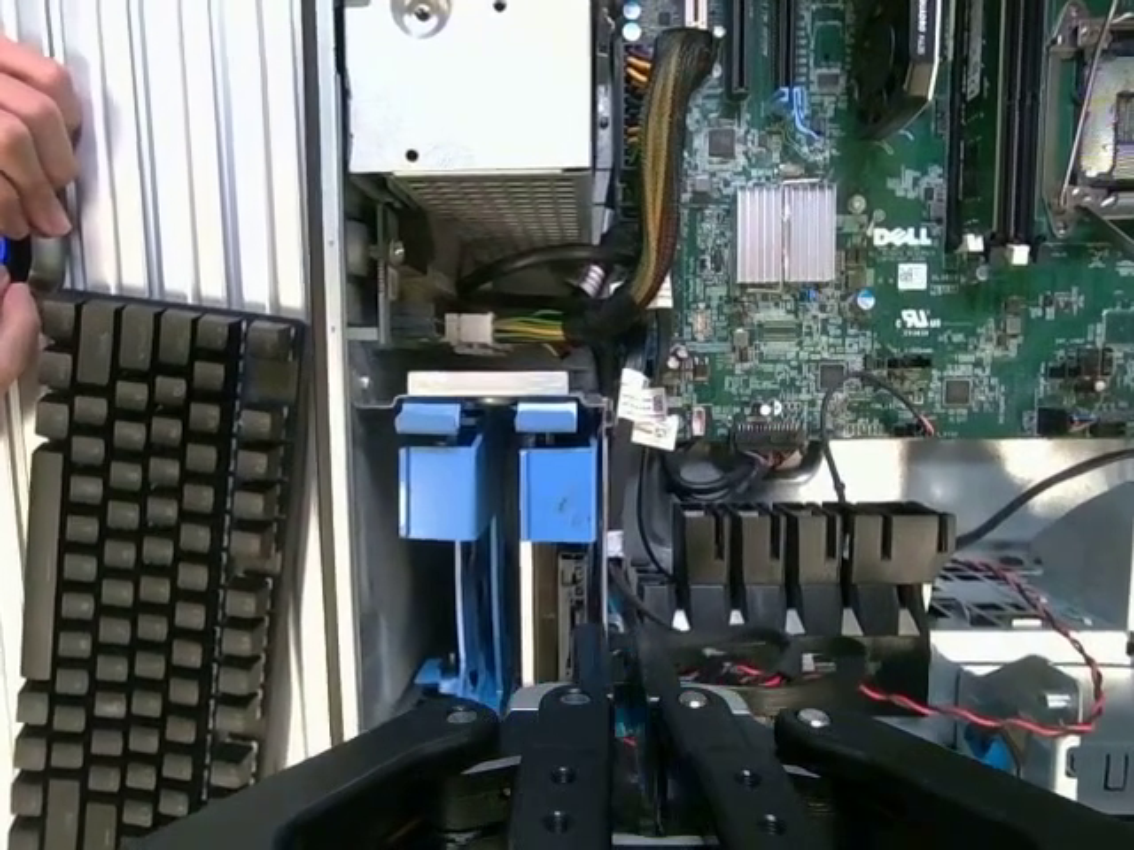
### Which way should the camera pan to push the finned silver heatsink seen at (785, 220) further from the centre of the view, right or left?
left

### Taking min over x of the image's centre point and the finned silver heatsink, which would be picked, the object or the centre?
the centre

